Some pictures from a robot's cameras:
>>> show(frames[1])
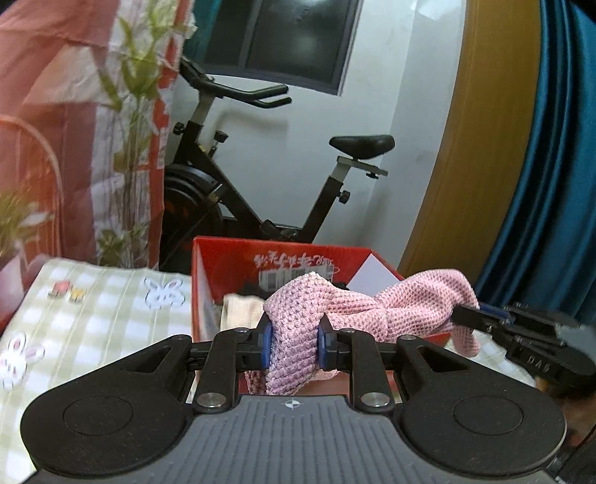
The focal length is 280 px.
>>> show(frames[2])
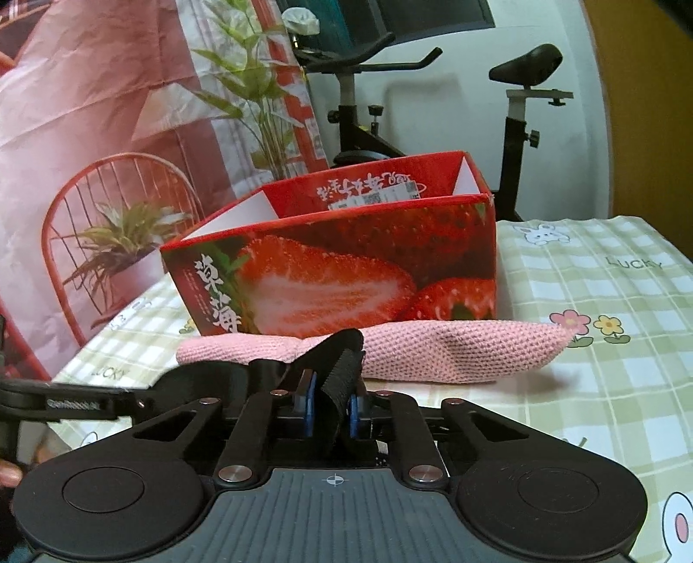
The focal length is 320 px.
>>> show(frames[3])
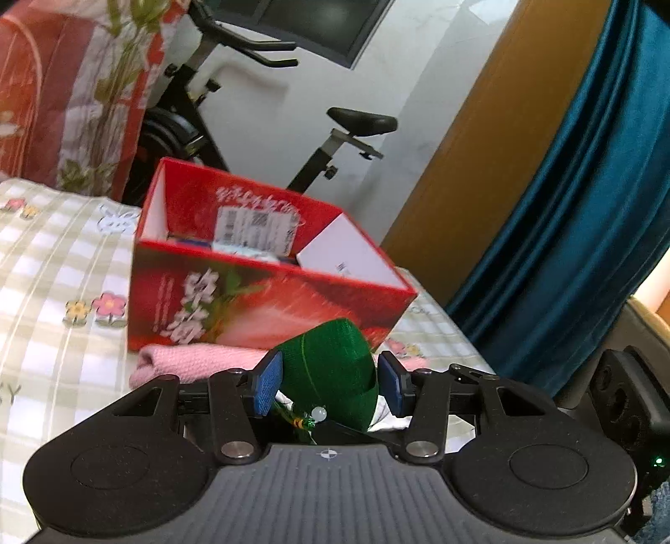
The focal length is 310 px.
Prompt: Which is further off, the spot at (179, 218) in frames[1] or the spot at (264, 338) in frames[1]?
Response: spot at (179, 218) in frames[1]

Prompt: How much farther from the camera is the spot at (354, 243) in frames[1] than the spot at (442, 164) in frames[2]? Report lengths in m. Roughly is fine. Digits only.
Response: 1.08

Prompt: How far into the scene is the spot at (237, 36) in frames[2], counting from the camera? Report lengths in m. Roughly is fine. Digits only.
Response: 0.68

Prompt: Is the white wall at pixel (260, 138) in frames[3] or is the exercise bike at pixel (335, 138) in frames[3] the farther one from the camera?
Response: white wall

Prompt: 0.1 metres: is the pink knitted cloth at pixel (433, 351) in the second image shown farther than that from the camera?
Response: yep

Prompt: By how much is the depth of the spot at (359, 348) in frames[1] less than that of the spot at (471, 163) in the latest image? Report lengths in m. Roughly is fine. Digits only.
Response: 0.67

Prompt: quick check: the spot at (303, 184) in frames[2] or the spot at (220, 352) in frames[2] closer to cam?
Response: spot at (220, 352) in frames[2]

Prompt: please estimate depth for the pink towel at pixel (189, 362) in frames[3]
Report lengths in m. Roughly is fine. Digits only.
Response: 0.24

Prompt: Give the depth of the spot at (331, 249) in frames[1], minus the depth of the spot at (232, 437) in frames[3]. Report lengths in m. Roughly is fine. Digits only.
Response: 0.40

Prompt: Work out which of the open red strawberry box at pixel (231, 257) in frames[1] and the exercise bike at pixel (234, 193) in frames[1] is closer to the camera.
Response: open red strawberry box

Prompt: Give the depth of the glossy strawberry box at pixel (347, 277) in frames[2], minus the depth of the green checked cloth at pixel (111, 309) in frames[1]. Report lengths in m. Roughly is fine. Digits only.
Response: -0.13

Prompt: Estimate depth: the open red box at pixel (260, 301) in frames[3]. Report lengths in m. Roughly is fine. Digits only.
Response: 0.28

